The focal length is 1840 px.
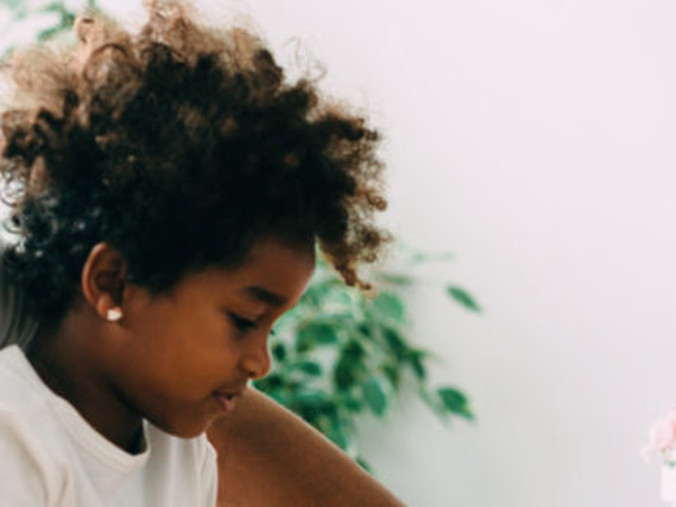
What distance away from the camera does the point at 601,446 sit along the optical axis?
4.04 meters

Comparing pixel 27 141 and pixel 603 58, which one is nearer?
pixel 27 141

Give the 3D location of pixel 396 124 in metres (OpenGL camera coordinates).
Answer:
(0.13, 0.29, -4.11)

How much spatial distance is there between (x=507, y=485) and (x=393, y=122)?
2.80 feet

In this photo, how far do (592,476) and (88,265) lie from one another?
2.80m

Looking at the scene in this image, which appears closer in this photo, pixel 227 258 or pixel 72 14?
pixel 227 258

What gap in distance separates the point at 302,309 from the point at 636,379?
2.45 feet

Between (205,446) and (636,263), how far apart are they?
8.39 feet

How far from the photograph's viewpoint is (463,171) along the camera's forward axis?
4.08m

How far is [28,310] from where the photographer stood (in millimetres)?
1540

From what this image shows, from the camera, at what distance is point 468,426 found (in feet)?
13.5

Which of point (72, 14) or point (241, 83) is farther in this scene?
point (72, 14)

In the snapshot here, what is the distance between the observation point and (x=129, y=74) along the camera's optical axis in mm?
1417

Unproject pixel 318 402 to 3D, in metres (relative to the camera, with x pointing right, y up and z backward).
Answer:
(-0.04, -0.32, -3.90)

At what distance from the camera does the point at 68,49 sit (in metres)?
1.49

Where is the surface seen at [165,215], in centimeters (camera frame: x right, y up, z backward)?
(-13, 3, -138)

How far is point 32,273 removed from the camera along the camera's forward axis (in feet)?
4.86

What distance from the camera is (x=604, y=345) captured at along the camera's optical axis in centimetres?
402

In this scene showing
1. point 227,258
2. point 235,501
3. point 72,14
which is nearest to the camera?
point 227,258

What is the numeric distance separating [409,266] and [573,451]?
55 cm

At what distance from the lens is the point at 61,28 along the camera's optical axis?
3.67 m

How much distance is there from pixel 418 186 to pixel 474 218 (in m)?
0.15

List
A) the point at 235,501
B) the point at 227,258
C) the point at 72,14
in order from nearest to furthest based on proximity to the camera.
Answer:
the point at 227,258 < the point at 235,501 < the point at 72,14
